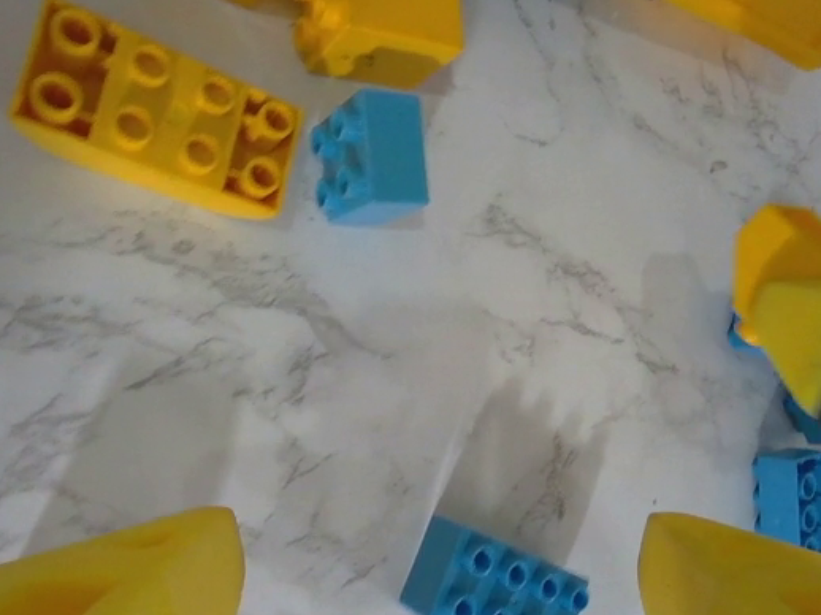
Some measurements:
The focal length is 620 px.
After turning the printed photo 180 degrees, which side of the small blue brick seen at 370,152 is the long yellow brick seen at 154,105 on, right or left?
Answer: right
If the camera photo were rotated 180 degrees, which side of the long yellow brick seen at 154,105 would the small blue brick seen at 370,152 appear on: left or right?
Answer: left
